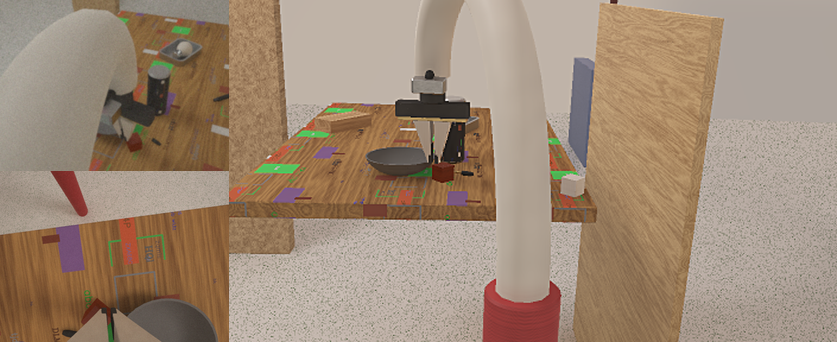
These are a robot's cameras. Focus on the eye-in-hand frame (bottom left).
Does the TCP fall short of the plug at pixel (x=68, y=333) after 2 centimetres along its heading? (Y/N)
Y
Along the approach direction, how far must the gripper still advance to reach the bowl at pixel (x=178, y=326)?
The bowl at pixel (x=178, y=326): 3.1 centimetres.
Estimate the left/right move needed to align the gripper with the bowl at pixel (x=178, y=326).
10.7 centimetres right, roughly.
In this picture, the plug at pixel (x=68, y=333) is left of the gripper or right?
The plug at pixel (x=68, y=333)? left.
